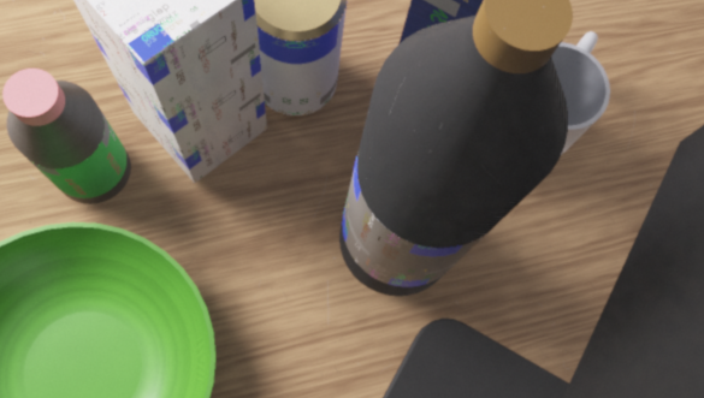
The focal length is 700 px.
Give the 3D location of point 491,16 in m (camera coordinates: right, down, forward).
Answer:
(0.046, -0.060, 0.231)

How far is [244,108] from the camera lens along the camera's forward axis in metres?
0.48

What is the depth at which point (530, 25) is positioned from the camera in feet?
0.76

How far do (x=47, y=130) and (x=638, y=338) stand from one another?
1.144 feet

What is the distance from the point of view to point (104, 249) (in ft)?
1.58

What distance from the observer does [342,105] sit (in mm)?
558

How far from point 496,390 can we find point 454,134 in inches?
11.00

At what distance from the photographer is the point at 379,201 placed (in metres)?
0.35

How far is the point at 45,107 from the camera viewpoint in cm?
40.3

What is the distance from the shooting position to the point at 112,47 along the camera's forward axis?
40.0cm

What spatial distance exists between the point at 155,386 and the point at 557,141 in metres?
0.33

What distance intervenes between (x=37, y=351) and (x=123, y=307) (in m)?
0.06

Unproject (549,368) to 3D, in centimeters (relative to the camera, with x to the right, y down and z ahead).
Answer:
(14.6, 12.5, 50.8)

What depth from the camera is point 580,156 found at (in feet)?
1.84
